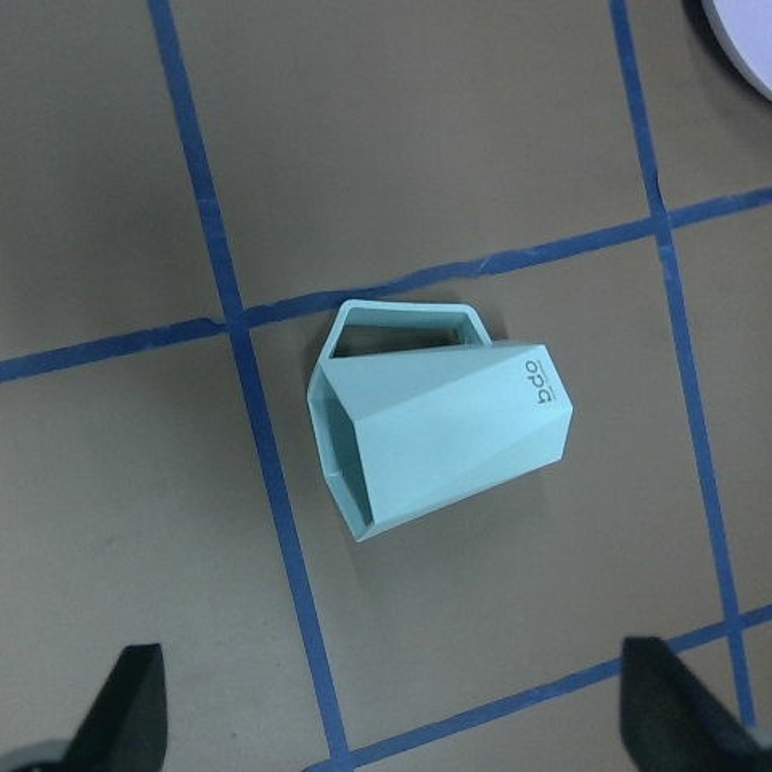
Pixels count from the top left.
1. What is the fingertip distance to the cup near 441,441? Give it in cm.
16.3 cm.
